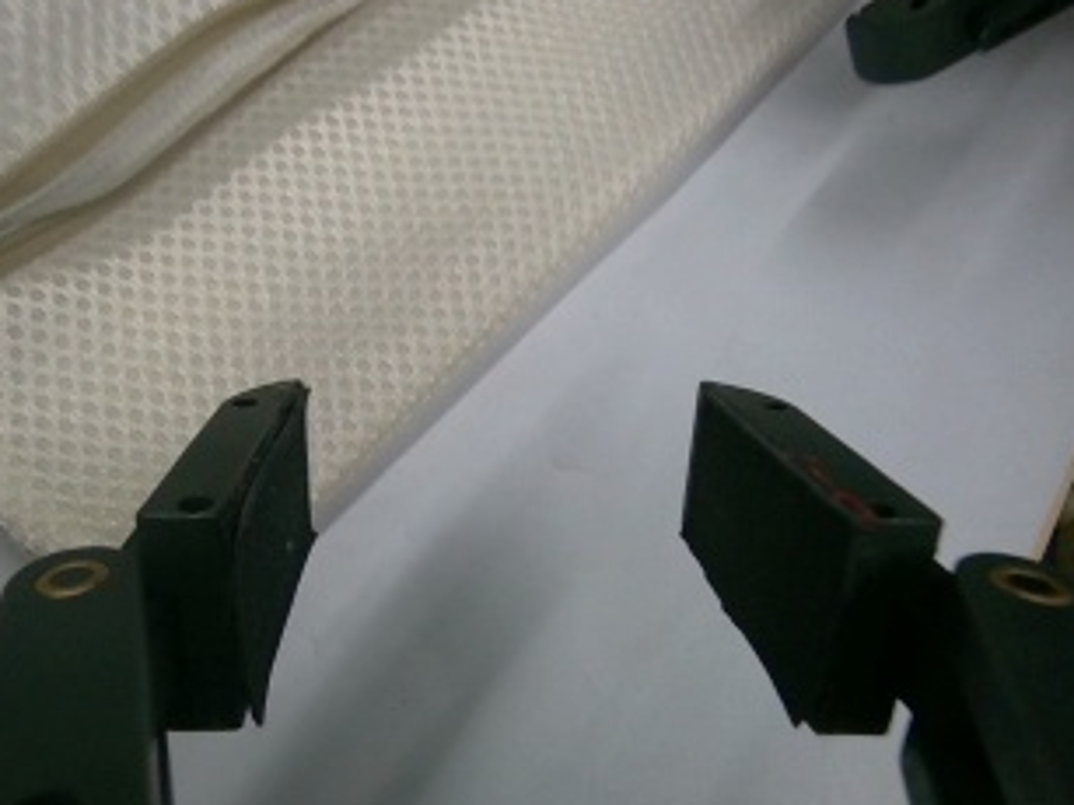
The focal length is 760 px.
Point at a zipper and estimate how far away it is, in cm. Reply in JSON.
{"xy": [54, 194], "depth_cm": 13.7}
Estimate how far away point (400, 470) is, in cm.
14.5
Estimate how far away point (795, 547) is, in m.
0.076
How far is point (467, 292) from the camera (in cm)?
15.5
